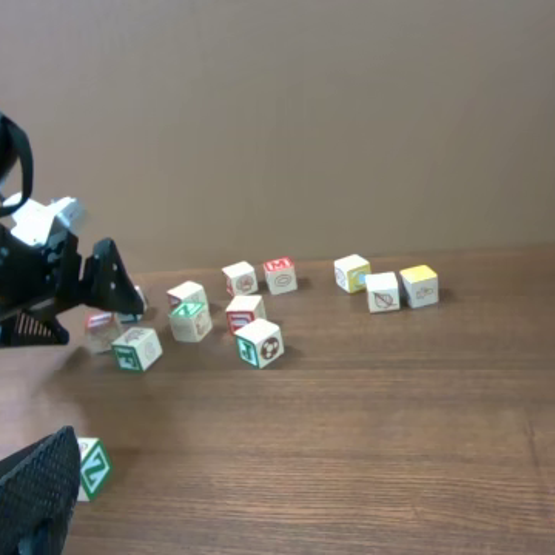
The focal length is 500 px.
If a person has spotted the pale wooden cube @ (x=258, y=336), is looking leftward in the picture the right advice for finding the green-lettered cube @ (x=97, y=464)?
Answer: yes
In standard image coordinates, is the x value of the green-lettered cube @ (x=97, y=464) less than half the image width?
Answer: yes
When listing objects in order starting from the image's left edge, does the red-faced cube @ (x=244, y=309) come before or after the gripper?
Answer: before
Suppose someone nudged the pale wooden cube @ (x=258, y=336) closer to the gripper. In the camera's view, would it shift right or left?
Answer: right
